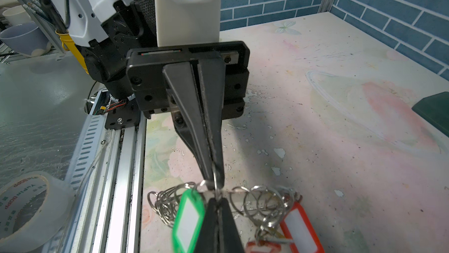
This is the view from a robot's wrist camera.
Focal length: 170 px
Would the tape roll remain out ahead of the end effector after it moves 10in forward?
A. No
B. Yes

A

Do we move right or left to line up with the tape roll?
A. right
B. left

B

